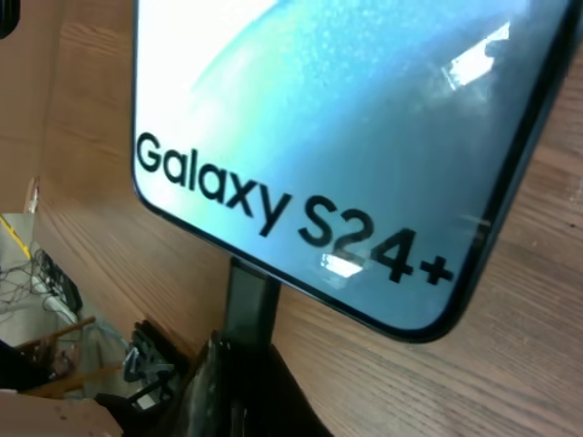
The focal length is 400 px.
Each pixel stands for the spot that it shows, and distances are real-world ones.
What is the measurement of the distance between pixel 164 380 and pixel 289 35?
513mm

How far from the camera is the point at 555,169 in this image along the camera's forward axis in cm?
28.1

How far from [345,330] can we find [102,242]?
424 millimetres

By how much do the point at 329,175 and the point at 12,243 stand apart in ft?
11.988

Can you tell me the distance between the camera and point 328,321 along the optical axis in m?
0.381

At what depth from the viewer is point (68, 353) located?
2.265 metres

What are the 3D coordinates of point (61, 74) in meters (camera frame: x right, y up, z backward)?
(-0.409, 0.256, -0.656)

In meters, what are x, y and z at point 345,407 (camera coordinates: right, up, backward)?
(0.049, -0.176, -0.374)

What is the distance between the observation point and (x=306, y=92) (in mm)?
63

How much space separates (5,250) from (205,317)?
339.5 centimetres

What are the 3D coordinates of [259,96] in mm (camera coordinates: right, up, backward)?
(-6, 20, -65)

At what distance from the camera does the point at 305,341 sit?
39.6cm

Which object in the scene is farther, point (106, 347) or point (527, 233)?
point (106, 347)

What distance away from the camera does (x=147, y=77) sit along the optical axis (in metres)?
0.072

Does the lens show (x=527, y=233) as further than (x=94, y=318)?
No

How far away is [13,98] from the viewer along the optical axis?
0.632 metres

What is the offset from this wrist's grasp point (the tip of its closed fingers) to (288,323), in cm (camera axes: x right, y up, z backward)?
(0.6, -7.3, -31.2)

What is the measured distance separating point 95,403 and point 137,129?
13.95 inches

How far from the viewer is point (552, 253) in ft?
0.933

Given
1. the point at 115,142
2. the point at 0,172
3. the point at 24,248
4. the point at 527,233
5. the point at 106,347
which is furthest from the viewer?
the point at 24,248

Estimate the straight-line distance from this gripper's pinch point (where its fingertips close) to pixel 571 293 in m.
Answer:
0.269

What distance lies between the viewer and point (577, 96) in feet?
0.898

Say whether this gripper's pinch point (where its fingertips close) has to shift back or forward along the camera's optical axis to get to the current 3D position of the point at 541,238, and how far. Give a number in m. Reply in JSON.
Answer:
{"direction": "forward", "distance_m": 0.193}

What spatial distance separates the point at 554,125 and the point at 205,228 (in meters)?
0.288

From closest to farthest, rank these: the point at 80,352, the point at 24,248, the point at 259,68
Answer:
the point at 259,68 < the point at 80,352 < the point at 24,248

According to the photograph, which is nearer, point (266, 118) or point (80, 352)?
point (266, 118)

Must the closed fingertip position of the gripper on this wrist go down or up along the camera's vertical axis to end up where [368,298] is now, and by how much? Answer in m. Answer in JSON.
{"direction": "up", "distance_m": 0.021}
